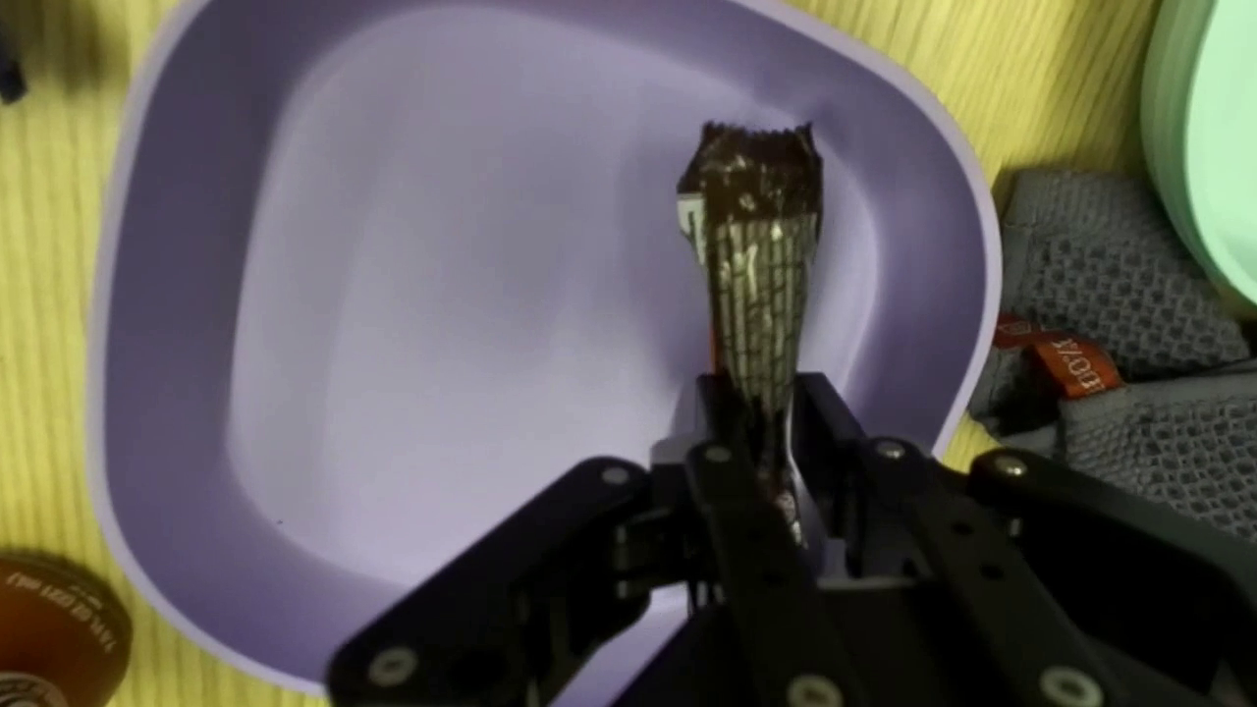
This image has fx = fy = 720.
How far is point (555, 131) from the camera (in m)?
0.163
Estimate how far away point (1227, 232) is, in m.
0.193
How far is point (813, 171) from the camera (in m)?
0.140
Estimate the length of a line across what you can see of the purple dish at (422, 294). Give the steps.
True span: about 18.8 cm
Edge pixels: (88, 347), (983, 347)
Span in pixels = 983 - 88 = 895 px
